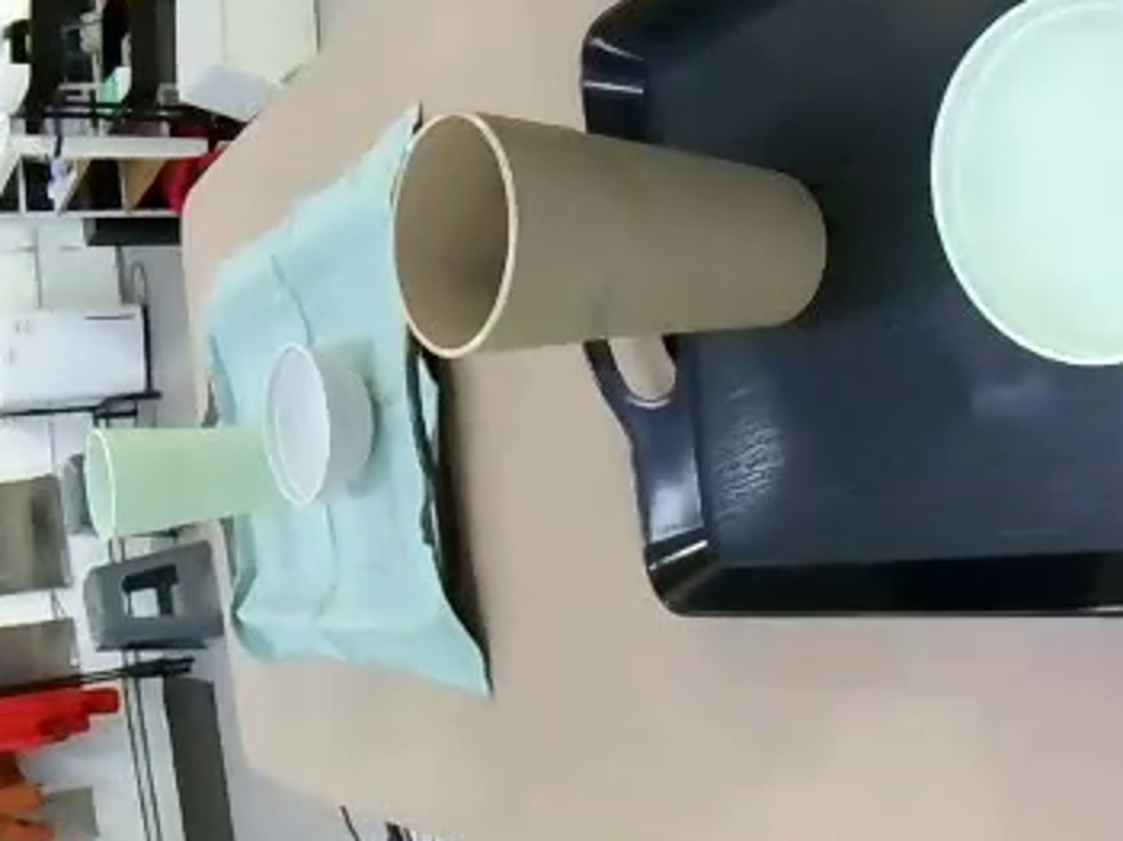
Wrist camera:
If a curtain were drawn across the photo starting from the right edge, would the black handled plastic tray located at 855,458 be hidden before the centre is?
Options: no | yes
yes
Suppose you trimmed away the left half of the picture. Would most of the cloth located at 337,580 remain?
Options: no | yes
no
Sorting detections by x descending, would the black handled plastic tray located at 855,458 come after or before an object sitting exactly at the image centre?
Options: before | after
before
